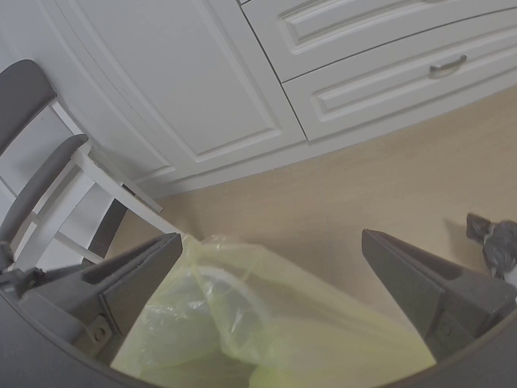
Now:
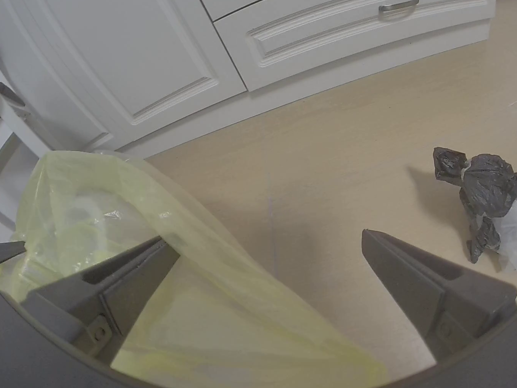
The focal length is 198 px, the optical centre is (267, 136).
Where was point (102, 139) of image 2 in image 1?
[164, 170]
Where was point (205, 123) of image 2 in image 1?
[265, 163]
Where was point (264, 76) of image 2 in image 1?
[323, 128]
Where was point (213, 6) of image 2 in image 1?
[282, 70]
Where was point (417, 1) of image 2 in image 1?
[465, 58]
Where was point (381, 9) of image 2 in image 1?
[432, 69]
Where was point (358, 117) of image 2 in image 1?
[406, 168]
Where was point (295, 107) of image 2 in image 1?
[348, 153]
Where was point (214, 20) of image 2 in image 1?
[282, 82]
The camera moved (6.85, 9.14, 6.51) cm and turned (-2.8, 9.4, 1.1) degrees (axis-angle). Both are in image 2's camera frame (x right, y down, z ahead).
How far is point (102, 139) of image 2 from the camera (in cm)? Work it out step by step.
Match in image 1: (164, 170)
Lens distortion: too large to triangulate
Depth ≈ 53.1 cm
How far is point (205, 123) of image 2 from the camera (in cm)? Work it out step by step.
Match in image 1: (265, 163)
Lens distortion: small
With the camera's turn undone = (265, 163) rotated by (2.8, -9.4, -1.1) degrees = (233, 154)
Shift in y = 154 - 123 = 31 px
Pixels from centre = 154 - 136 = 18 px
Depth = (focal length · move down - pixels from centre · move ahead) / shift = (198 · 9.14 - 18 · 6.51) / 31 = (1809.72 - 117.18) / 31 = 1692.54 / 31 = 54.6 cm
